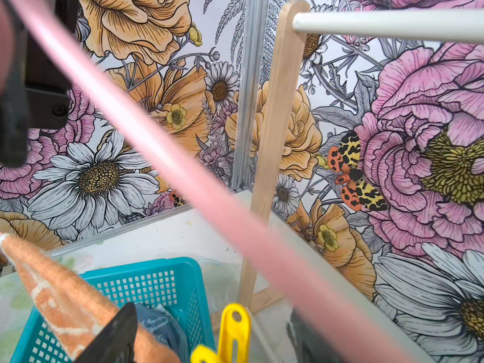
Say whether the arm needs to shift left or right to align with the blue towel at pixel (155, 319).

left

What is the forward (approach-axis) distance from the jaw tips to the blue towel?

approx. 0.184 m

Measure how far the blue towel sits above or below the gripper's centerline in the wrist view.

down by 0.283 m

